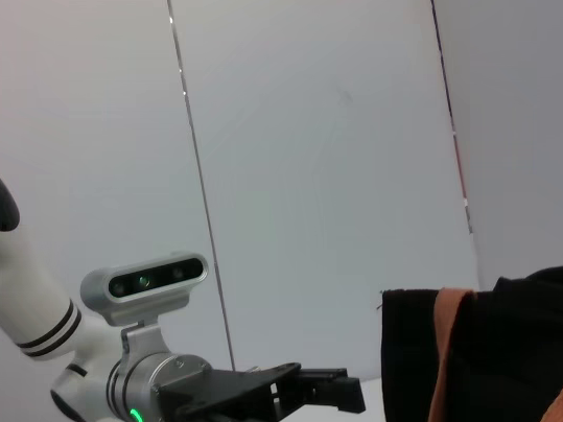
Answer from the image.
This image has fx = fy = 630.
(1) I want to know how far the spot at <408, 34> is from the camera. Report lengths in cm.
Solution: Approximately 93.1 centimeters.
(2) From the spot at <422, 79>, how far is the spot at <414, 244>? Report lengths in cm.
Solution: That's roughly 24.3 centimeters.
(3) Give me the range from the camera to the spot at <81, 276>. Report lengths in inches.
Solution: I'd say 32.6 inches.
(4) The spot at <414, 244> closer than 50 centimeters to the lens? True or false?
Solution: False.
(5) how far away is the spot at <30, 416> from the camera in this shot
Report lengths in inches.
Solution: Looks like 31.6 inches.
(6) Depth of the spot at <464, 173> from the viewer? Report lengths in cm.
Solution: The spot at <464, 173> sits about 96.0 centimeters away.
